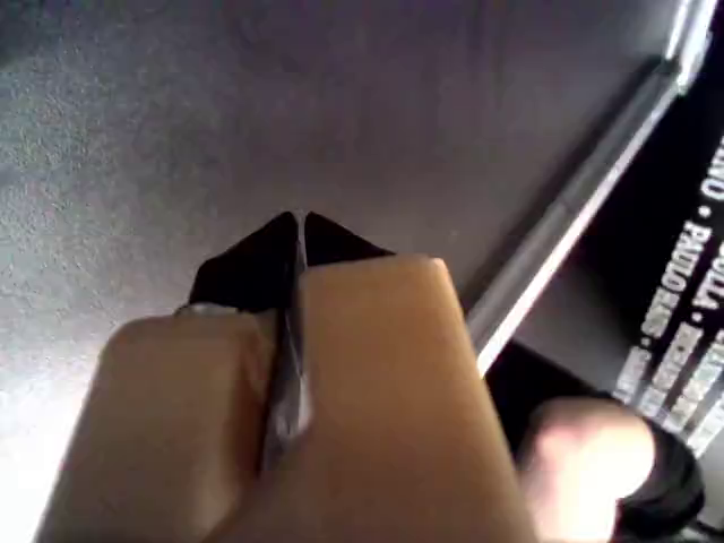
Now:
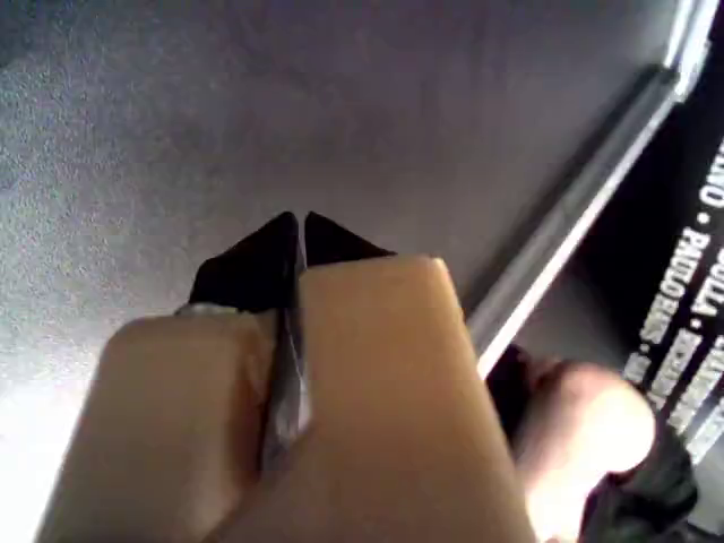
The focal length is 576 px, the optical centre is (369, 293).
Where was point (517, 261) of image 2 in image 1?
[517, 255]
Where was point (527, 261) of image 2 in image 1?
[527, 255]
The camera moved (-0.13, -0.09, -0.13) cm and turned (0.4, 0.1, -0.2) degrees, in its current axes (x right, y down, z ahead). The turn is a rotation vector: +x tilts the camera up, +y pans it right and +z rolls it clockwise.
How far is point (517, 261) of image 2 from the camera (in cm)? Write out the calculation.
In image 1: (517, 255)
Lens distortion: small
Corrected for the turn = (517, 255) rotated by (-0.4, -0.1, 0.2) degrees = (516, 260)
Shift in x = 516 - 517 = -1 px, too small to triangulate
Estimated depth ~ 43.7 cm
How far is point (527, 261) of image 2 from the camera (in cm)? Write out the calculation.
In image 1: (527, 255)
Lens distortion: small
Corrected for the turn = (527, 255) rotated by (-0.4, -0.1, 0.2) degrees = (526, 260)
Shift in x = 526 - 527 = -1 px, too small to triangulate
Estimated depth ~ 43.7 cm
